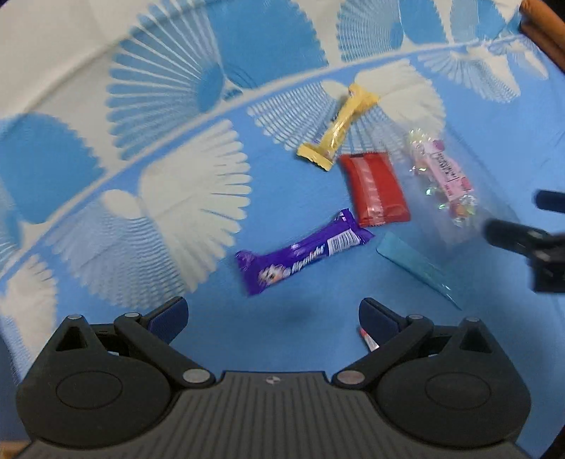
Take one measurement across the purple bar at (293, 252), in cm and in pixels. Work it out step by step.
Actual size ≈ 13.3 cm
Edge pixels: (241, 276), (359, 224)
Size in pixels = √((359 − 241)² + (276 − 224)²) = 129 px
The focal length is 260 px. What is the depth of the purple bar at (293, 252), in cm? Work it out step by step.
Distance from the camera = focal length × actual size / size in pixels = 260 × 13.3 / 129 = 26.8 cm
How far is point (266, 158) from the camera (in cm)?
30.1
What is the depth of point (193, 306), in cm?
26.6
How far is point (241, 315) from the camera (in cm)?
25.7
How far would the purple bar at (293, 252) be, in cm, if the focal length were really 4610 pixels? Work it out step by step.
Distance from the camera = focal length × actual size / size in pixels = 4610 × 13.3 / 129 = 475.3 cm
